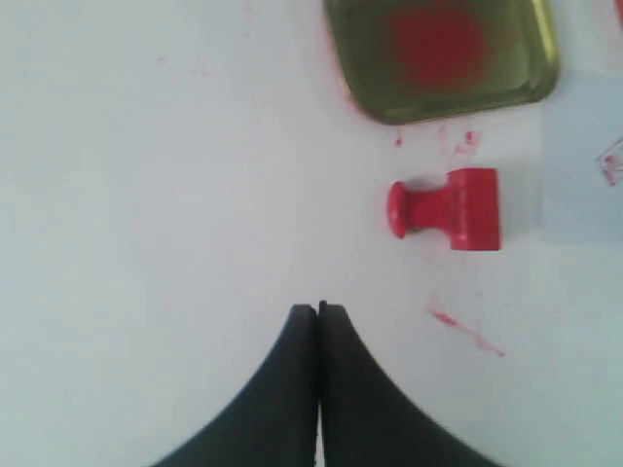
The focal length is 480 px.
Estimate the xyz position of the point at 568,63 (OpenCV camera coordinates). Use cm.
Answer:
(15.3, -8.8, 28.6)

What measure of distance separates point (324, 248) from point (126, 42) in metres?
0.129

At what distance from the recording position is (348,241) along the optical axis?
9.29 inches

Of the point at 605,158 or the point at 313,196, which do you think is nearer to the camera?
the point at 313,196

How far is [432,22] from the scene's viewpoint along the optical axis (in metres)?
0.259

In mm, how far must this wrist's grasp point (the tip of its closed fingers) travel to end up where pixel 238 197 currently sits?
115

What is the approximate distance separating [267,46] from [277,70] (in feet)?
0.041

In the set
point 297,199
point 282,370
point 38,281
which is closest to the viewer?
point 282,370

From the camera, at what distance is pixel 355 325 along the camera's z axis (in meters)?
0.233

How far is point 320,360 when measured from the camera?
0.089m

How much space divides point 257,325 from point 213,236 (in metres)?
0.045

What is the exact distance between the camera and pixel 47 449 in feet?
0.630

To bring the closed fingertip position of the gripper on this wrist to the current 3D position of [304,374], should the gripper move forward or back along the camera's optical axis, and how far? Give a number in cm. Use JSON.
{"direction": "back", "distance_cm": 3.6}

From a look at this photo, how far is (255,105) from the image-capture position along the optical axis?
228 millimetres

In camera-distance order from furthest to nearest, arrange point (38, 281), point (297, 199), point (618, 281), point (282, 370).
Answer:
point (618, 281) → point (297, 199) → point (38, 281) → point (282, 370)

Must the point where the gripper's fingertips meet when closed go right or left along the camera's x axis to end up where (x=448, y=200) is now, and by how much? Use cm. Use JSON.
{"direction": "right", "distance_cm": 6.7}

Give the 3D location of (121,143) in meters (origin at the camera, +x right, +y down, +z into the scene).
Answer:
(-0.082, -0.030, 0.209)

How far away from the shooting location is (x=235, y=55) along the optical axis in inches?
8.94

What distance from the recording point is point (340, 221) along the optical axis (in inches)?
9.28

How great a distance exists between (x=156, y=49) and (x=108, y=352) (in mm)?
133

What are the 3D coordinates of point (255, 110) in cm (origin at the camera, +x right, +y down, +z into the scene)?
(-2.6, -4.8, 22.8)

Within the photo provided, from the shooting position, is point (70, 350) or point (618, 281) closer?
point (70, 350)

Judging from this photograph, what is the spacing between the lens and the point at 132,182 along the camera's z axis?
0.209 metres

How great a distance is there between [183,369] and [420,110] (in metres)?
0.171

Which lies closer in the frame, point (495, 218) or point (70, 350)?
point (70, 350)

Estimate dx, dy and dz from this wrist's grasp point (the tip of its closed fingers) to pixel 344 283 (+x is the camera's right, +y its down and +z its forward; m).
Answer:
(0.015, 0.003, 0.114)

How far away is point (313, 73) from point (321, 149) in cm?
3.8
